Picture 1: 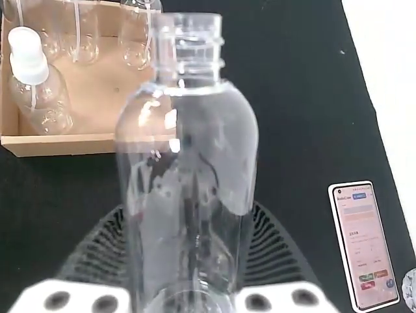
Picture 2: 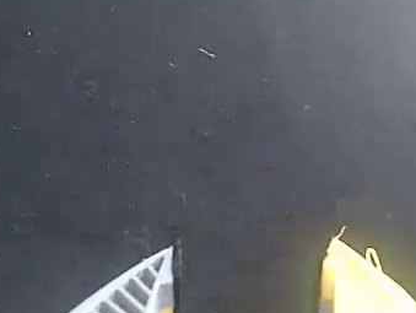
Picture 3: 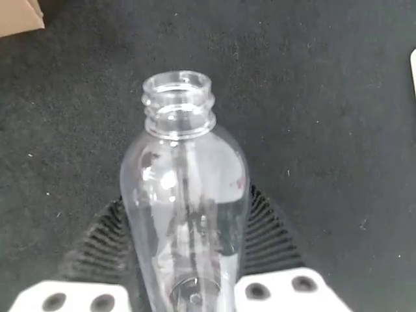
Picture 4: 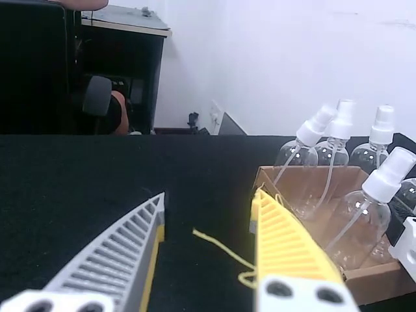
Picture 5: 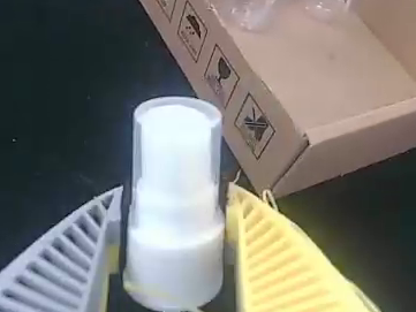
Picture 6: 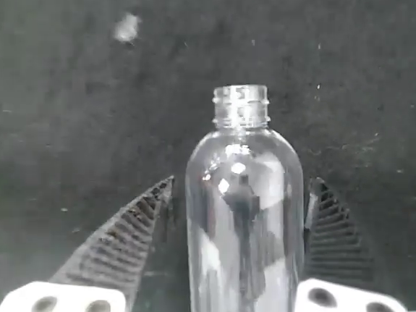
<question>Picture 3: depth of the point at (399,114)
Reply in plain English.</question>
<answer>The point at (399,114) appears at a camera distance of 20.5 centimeters.</answer>
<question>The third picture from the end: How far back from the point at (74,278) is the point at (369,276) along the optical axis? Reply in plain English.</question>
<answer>The additional distance from the camera to the point at (369,276), beyond the point at (74,278), is 15.8 centimeters.</answer>
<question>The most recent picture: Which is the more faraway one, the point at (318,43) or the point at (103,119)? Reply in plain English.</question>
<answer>Looking at the point at (318,43) and the point at (103,119), the one further back is the point at (103,119).</answer>
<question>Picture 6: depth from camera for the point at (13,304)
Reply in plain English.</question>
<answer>The distance between the lens and the point at (13,304) is 7.4 centimeters.</answer>
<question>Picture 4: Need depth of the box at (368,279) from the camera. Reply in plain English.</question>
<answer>The distance between the lens and the box at (368,279) is 24.9 centimeters.</answer>
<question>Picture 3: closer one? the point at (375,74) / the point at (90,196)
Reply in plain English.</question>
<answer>Of the point at (375,74) and the point at (90,196), the shallower in depth is the point at (90,196).</answer>
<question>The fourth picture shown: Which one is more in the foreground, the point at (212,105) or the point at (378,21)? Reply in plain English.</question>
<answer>For the point at (212,105) versus the point at (378,21), closer to the camera is the point at (378,21).</answer>
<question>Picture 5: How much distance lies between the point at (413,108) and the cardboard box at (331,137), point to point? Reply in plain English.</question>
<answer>The point at (413,108) and the cardboard box at (331,137) sit about 5.7 centimeters from each other.</answer>
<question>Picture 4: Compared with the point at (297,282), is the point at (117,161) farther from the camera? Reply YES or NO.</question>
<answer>YES.</answer>
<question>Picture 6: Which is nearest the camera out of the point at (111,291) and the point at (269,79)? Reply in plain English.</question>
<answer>For the point at (111,291) versus the point at (269,79), closer to the camera is the point at (111,291).</answer>
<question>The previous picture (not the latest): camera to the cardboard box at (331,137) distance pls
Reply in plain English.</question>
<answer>The cardboard box at (331,137) appears at a camera distance of 22.3 centimeters.</answer>
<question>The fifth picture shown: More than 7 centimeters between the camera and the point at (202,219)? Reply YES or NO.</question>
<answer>YES.</answer>
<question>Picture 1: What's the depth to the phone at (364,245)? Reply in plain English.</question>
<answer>The distance between the camera and the phone at (364,245) comes out to 39.7 centimeters.</answer>
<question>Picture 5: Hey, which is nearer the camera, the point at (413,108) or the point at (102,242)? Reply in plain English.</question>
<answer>Comparing the point at (413,108) and the point at (102,242), the smaller distance from the camera belongs to the point at (102,242).</answer>
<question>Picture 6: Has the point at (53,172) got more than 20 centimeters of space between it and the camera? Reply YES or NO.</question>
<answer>NO.</answer>
